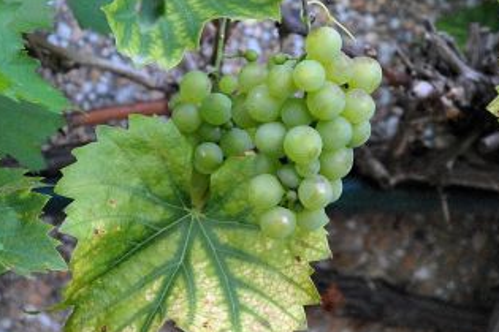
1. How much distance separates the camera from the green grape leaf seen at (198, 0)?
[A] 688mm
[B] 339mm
[A] 688mm
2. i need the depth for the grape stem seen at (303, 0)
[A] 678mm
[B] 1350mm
[A] 678mm
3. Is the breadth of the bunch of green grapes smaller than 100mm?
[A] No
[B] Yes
[B] Yes
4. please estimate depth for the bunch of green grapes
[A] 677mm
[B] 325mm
[A] 677mm
